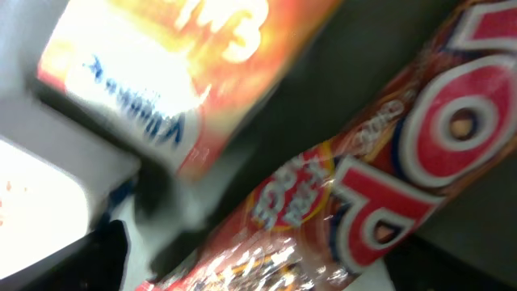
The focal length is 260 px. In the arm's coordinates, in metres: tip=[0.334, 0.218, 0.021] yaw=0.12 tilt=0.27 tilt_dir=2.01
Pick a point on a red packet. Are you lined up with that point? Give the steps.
Red packet: at (345, 200)
Spot straight below the gripper: (257, 238)
Error right in the image ≈ 0.026 m
Error up in the image ≈ 0.022 m
Image right, in the arm's axes = (cos(yaw), sin(yaw)) = (cos(0.12), sin(0.12)) = (0.993, 0.120)
Image up, in the arm's axes = (-sin(yaw), cos(yaw)) = (-0.120, 0.993)
Move = error right × image right + error up × image up = 0.026 × (0.993, 0.120) + 0.022 × (-0.120, 0.993) = (0.023, 0.025) m
Target = tip + move = (0.334, 0.218) + (0.023, 0.025) = (0.357, 0.243) m
Distance to move = √(0.023² + 0.025²) = 0.034 m
Lined up (within 0.02 m)? 0.034 ≥ 0.02, so no
